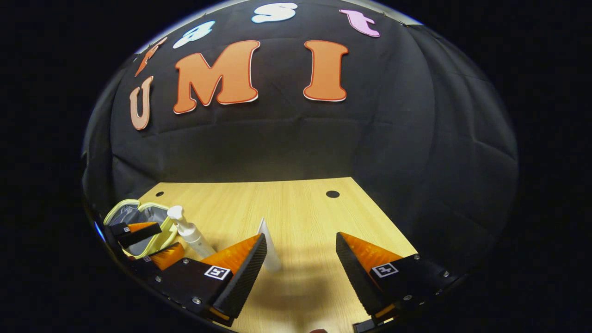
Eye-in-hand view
How far away does the bottle seen at [187, 233] sit from the point where this was shot?

approx. 20.2 centimeters

Distance of the surface at [331, 70] from the lens?

approx. 40.2 centimeters

Is the surface at [284, 223] or the surface at [317, 115] the nearer one?

the surface at [284, 223]

Can you tell how far the surface at [286, 230] is from the camera?

approx. 38.3 centimeters

What is the direct line distance between the bottle seen at [187, 233] and the surface at [331, 70]?

approx. 66.8 centimeters

